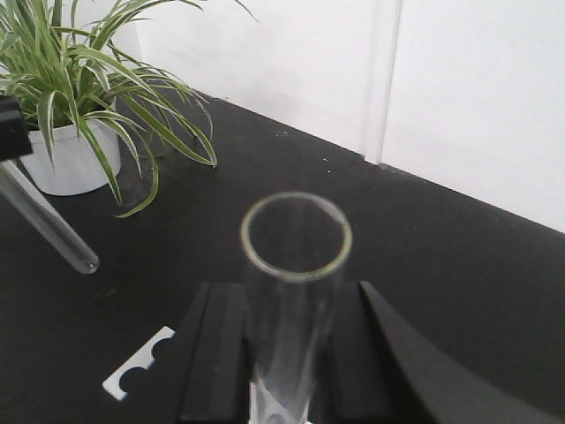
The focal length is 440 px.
For my depth test, please say which of pixel <27, 242> and pixel <328, 83> is the farther object.
A: pixel <27, 242> B: pixel <328, 83>
B
Pixel <387, 363> is how far from the camera?
A: 14.0 cm B: 9.2 cm
B
I'd like the distance from the camera to pixel <457, 300>.
A: 29.1 cm B: 97.5 cm C: 53.2 cm
C
